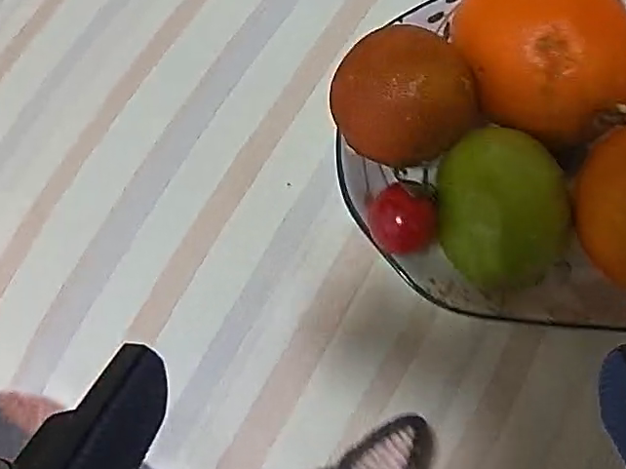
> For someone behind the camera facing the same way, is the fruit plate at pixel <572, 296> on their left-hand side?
No.
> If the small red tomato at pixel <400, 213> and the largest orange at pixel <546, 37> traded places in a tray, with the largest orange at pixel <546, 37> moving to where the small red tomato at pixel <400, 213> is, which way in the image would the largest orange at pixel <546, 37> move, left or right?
Left.
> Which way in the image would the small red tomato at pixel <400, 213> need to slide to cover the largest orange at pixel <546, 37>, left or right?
Right.
